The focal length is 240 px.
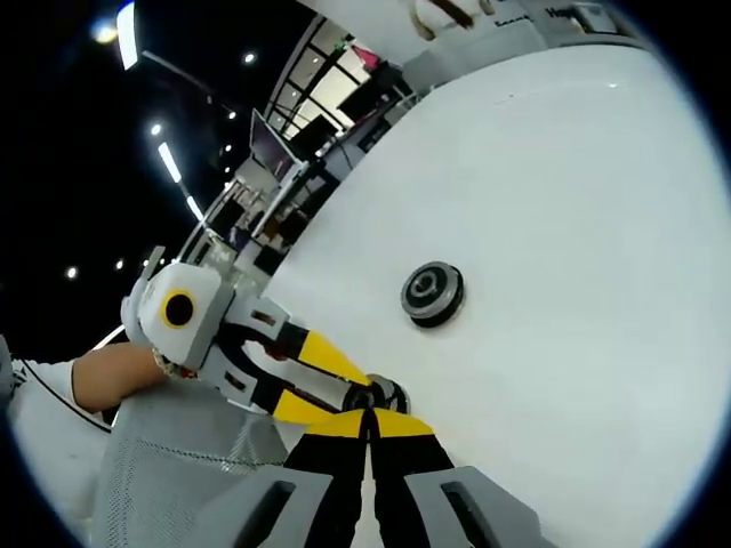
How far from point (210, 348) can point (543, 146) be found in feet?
1.16

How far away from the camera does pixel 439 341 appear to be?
0.15 metres

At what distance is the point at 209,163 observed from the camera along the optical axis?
3183mm

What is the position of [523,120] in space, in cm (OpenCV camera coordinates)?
(20.4, -22.3, 20.8)

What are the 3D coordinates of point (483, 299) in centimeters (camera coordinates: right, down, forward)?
(7.3, 0.6, 14.1)

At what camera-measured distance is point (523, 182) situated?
0.538 ft

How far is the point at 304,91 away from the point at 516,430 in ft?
14.20

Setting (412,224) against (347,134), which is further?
(347,134)

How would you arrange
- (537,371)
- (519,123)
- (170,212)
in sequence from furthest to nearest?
(170,212) → (519,123) → (537,371)

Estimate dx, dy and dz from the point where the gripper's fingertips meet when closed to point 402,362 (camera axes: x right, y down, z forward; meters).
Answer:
(0.019, -0.012, 0.033)

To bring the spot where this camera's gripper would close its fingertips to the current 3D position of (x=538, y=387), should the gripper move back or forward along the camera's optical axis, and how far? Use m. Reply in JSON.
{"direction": "back", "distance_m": 0.037}

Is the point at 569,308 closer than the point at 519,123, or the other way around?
the point at 569,308

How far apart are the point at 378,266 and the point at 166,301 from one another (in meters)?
0.20

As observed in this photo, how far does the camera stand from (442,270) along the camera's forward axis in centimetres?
15.3

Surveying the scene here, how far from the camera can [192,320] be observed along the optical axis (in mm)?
135

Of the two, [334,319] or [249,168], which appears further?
[249,168]

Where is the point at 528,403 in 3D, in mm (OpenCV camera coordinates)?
(77, 54, 88)

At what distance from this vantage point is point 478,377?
4.56 inches

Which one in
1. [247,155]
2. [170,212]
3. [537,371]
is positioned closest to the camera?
[537,371]

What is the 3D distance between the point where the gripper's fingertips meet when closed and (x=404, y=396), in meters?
0.02

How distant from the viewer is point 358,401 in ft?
0.44

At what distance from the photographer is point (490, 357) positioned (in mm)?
117

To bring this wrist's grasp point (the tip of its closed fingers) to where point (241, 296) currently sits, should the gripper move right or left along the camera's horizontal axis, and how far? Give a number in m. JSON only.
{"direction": "left", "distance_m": 0.104}

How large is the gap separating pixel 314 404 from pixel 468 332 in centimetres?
10.3

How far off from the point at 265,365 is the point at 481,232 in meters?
0.32

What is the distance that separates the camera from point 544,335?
0.10 m

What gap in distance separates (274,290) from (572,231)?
49.8 centimetres
